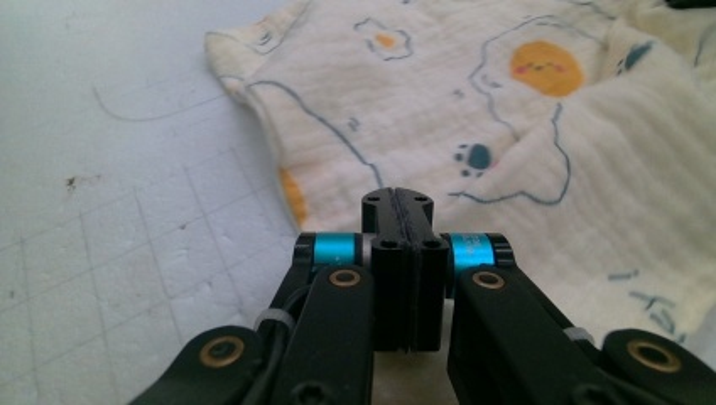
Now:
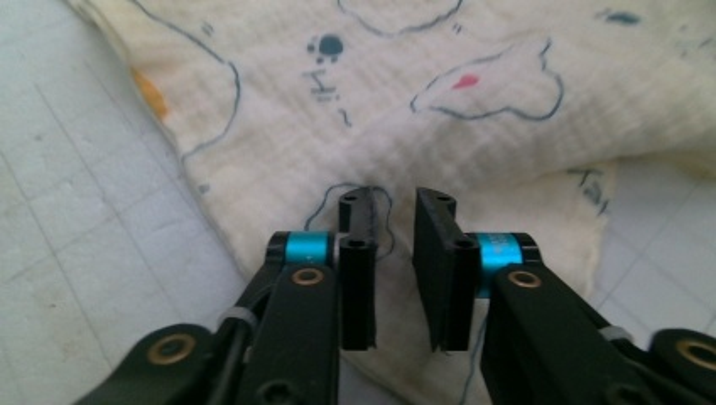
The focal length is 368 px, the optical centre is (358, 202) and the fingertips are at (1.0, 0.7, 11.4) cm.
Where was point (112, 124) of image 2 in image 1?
[252, 221]
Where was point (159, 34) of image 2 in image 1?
[312, 131]
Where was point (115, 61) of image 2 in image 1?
[264, 152]
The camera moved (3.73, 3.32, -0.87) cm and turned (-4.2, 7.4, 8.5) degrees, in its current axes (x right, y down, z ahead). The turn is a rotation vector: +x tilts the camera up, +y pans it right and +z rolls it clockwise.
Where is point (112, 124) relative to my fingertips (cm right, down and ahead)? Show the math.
In image 1: (252, 221)
Lens distortion: small
Without the rotation = (252, 221) rotated by (4.2, -7.4, -8.5) degrees = (201, 214)
Parallax in y = 214 - 124 = 90 px
Pixels from centre = 214 - 202 = 12 px
Depth = (focal length * move down - pixels from centre * move ahead) / parallax = (368 * 3.32 - 12 * (-0.87)) / 90 = (1221.76 - (-10.44)) / 90 = 1232.2 / 90 = 13.7 cm
Right of the camera ~ -9.3 cm
Down from the camera ~ -3.0 cm
Offset = (right, down, depth) - fingertips = (-9.3, -3.0, 13.7) - (1.0, 0.7, 11.4) = (-10.3, -3.7, 2.3) cm
Between the fingers? no
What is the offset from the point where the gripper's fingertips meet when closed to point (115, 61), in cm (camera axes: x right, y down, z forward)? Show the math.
In image 1: (264, 152)
Lens distortion: small
Without the rotation = (264, 152) rotated by (4.2, -7.4, -8.5) degrees = (201, 140)
Parallax in x = 201 - 115 = 86 px
Pixels from centre = 201 - 358 = -157 px
Depth = (focal length * move right - pixels from centre * move ahead) / parallax = (368 * 3.73 - (-157) * (-0.87)) / 86 = (1372.64 - 136.59) / 86 = 1236.05 / 86 = 14.4 cm
Right of the camera = (x - centre x) * depth / focal length = (115 - 358) * 14.4 / 368 = -9.5 cm
Down from the camera = (y - centre y) * depth / focal length = (61 - 202) * 14.4 / 368 = -5.5 cm
Offset = (right, down, depth) - fingertips = (-9.5, -5.5, 14.4) - (1.0, 0.7, 11.4) = (-10.5, -6.2, 3.0) cm
Between the fingers? no
